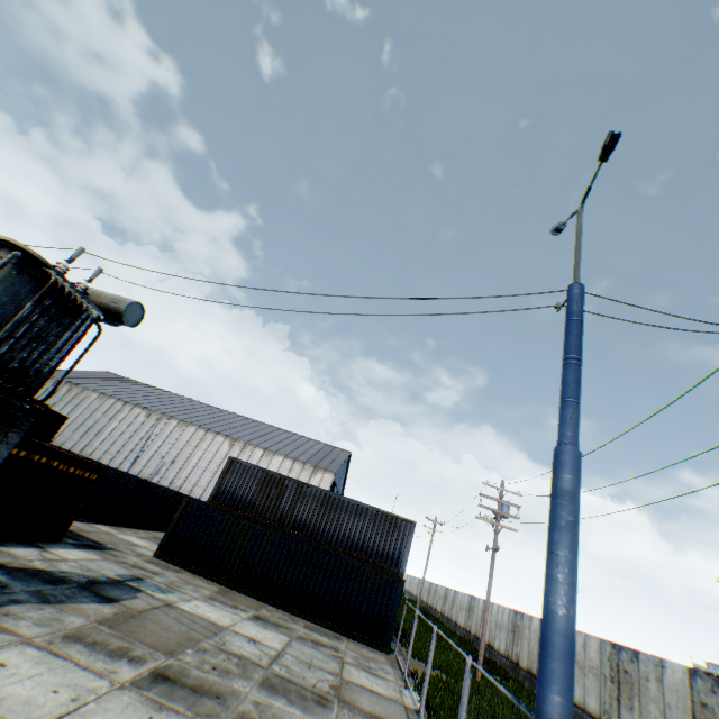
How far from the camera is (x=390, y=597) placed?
17203mm

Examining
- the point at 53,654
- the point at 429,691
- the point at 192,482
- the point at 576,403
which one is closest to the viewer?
the point at 576,403

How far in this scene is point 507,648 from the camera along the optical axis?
24422mm

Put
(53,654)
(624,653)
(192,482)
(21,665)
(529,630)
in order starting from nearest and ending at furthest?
1. (21,665)
2. (53,654)
3. (624,653)
4. (529,630)
5. (192,482)

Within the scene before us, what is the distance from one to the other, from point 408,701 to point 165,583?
9646 mm

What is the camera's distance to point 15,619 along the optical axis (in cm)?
721

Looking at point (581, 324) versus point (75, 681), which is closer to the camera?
point (581, 324)

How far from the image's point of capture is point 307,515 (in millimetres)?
21266

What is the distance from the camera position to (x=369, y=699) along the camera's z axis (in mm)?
9992

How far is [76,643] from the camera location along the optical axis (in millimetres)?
7199

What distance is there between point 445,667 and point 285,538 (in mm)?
9869

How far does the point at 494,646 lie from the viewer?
86.5 ft

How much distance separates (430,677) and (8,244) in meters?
19.5

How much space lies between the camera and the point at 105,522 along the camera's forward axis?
22.5 m

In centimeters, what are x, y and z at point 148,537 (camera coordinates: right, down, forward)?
(-1362, 1152, 2325)

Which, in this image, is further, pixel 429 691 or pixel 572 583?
pixel 429 691

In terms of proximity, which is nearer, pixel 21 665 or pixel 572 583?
pixel 572 583

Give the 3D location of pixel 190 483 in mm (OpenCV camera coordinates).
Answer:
(-21002, 15420, 44656)

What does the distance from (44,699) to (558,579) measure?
24.4ft

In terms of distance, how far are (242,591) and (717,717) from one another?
690 inches

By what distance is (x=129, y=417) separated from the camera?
50031 millimetres

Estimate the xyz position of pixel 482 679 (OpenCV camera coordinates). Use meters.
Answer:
(5.89, 15.29, 17.20)

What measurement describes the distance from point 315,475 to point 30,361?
41.6 meters
